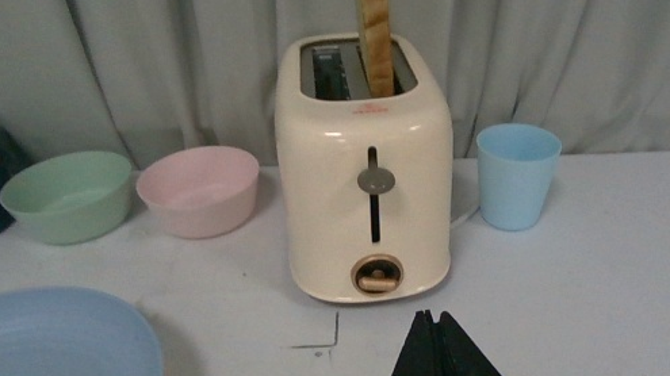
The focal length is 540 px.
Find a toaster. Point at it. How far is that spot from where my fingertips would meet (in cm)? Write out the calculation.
Where the fingertips would meet: pixel (409, 322), depth ≈ 10.0 cm
Toaster: pixel (364, 161), depth ≈ 35.3 cm
Forward = object depth - fingertip depth = 35.3 - 10.0 = 25.3 cm
Right of the fingertips ≈ -1.0 cm
Down from the fingertips ≈ -4.9 cm
Distance = √(forward² + right² + down²) = √(25.3² + (-1.0)² + (-4.9)²) = 25.8 cm
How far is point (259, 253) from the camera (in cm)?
49.7
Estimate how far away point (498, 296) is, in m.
0.44
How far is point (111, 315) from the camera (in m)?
0.39
